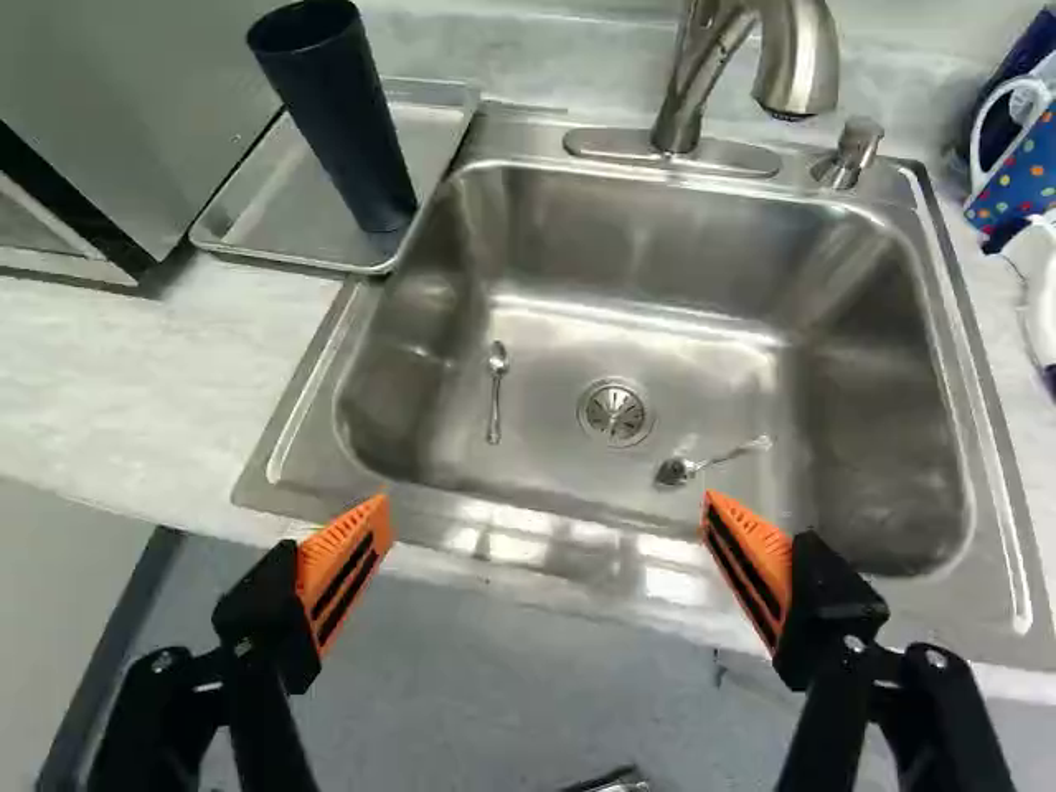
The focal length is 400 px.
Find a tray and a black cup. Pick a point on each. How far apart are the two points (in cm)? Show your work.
Tray: at (306, 188), depth ≈ 47.1 cm
Black cup: at (339, 124), depth ≈ 32.8 cm
Offset across the image ≈ 11.7 cm
Depth offset = 47.1 - 32.8 = 14.3 cm
Total distance = √(offset across the image² + depth offset²) = √(11.7² + 14.3²) = 18.5 cm
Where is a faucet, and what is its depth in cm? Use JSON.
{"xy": [702, 75], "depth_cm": 36.6}
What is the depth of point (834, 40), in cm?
22.6
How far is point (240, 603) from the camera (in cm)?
10.6
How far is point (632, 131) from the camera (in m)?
0.487
